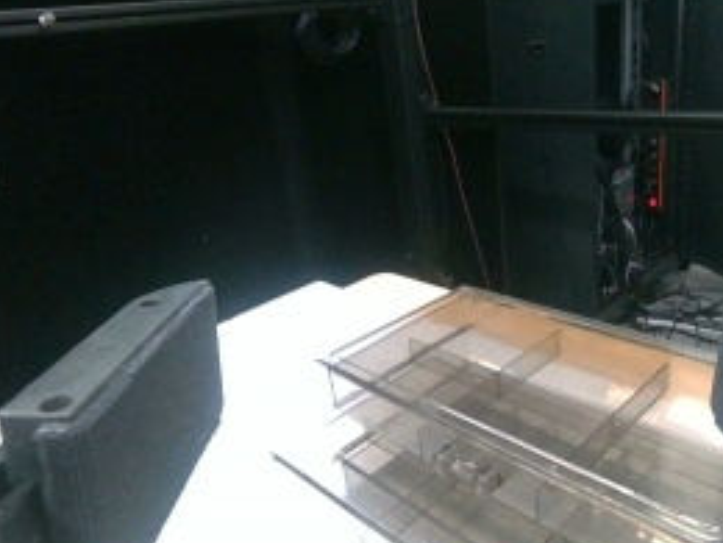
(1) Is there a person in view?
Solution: No, nobody is visible.
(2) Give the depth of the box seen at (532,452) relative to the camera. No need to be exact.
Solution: ~10 in
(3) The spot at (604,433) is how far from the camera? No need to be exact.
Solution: ~11 in
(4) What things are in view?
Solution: Clear divided organizer, grey gripper finger, white surface, black bars, cables, red light
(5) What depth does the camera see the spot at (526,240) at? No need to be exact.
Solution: ~72 in
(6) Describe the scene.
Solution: A clear plastic organizer with divided compartments sits on a bright white surface. A dark grey gripper finger is at the left edge. The background is dark, with black bars, cables and a small red light.
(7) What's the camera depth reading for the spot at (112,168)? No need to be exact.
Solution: ~46 in
